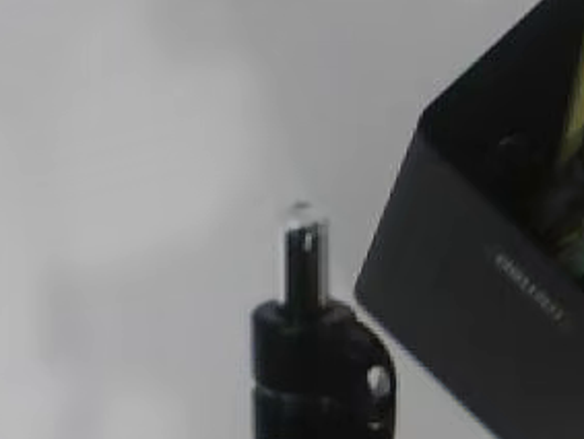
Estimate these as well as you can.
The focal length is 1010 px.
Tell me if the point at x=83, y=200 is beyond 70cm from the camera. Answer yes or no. no
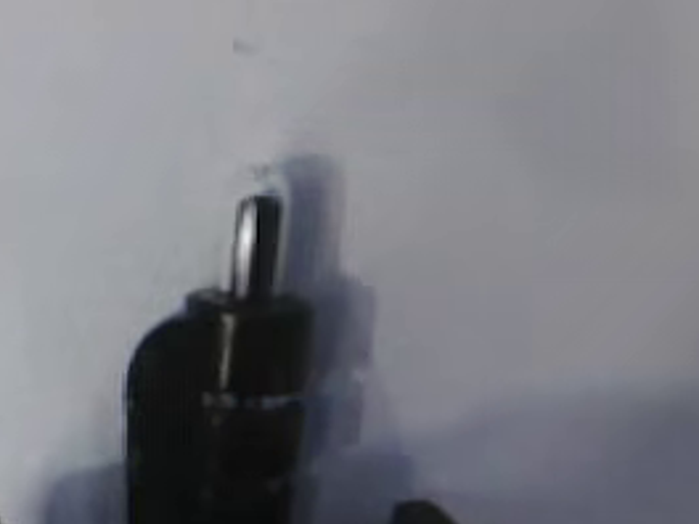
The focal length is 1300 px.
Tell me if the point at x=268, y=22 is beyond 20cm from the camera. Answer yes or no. no
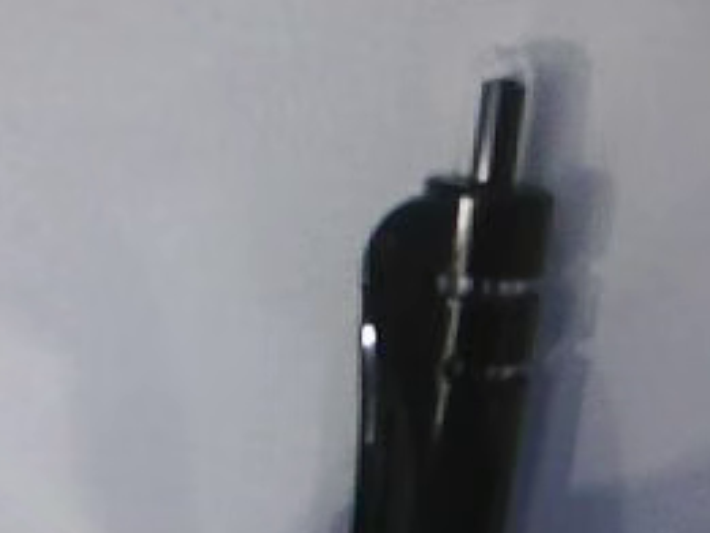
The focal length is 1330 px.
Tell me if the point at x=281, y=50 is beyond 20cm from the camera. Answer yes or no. no
